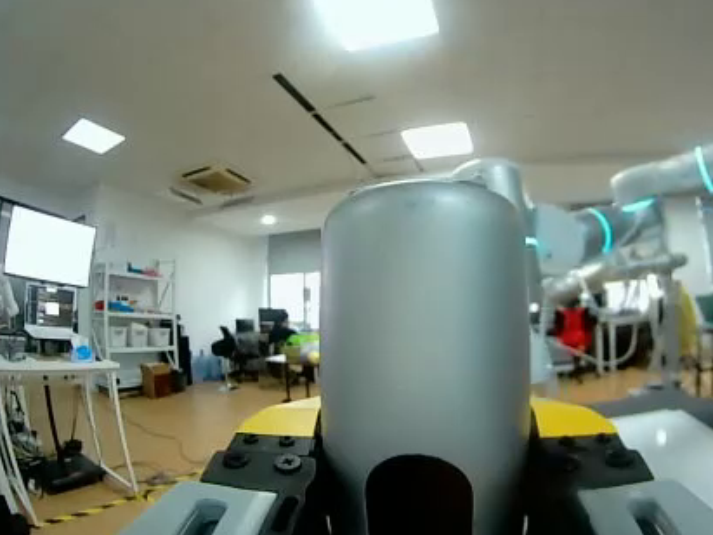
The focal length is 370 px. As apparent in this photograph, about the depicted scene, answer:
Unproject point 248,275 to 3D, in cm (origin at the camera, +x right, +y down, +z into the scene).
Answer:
(-188.0, 15.1, 621.6)

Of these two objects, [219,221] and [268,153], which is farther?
[219,221]

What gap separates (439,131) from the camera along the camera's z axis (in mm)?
3125

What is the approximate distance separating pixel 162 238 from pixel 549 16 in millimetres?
5153

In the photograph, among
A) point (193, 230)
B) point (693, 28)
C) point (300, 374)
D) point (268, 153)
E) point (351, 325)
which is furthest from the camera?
point (193, 230)

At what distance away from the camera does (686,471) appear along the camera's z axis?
270mm

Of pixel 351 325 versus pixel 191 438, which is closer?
pixel 351 325

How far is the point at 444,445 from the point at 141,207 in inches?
212.42

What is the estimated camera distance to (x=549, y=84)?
225.6 centimetres

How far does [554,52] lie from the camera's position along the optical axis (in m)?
1.903

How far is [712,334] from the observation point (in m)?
1.406

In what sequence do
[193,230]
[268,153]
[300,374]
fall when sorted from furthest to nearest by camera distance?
1. [193,230]
2. [300,374]
3. [268,153]

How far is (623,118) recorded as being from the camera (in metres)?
2.510

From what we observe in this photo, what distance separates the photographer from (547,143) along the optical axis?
10.460 feet

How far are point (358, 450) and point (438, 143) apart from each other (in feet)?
11.852

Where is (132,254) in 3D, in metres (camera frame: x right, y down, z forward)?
(-3.063, -0.117, 4.315)

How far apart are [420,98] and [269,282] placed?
165.96 inches

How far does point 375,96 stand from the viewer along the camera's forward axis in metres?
2.634

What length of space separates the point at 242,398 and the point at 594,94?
4.829 m

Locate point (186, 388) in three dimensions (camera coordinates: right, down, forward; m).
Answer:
(-2.351, 1.610, 4.411)

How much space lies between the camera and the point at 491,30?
1.803 metres

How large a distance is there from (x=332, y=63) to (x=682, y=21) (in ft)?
7.902

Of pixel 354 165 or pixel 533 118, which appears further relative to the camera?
pixel 354 165
